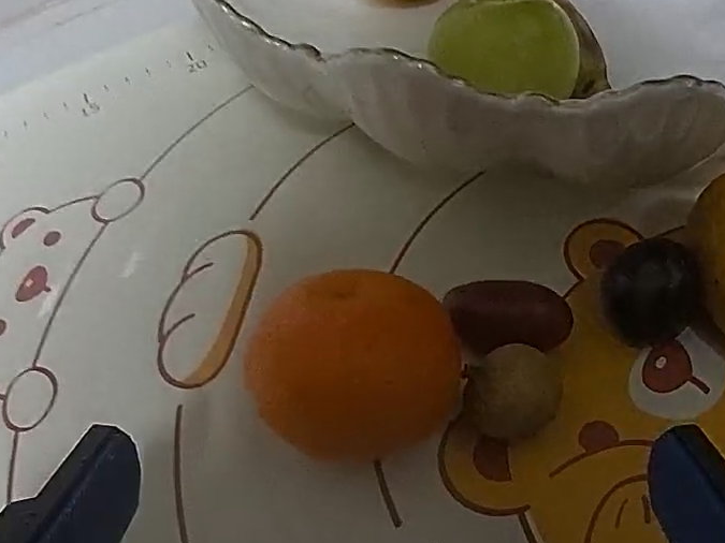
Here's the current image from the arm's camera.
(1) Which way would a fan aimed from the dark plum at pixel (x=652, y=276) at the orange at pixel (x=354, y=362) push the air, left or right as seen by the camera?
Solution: left
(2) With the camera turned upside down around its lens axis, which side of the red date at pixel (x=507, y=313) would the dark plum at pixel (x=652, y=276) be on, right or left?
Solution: left
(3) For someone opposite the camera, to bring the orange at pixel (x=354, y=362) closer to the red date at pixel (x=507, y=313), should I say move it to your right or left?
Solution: left
